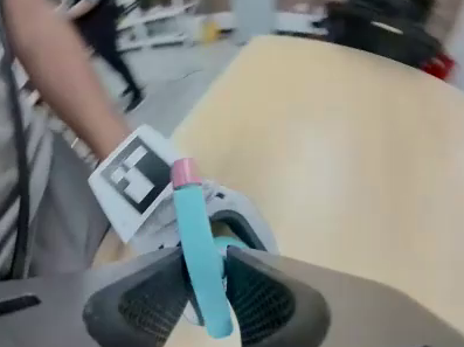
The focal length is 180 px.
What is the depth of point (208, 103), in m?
0.453
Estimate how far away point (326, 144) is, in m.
0.319
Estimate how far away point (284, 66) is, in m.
0.479
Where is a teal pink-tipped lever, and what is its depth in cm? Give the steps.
Position in the image: (205, 266)
Edges: (183, 253), (214, 245)
Size in pixels = sqrt((214 - 183)^2 + (253 - 245)^2) = 32 px
True size ≈ 1.6 cm
Distance = focal length * true size / size in pixels = 180 * 1.6 / 32 = 9.0 cm
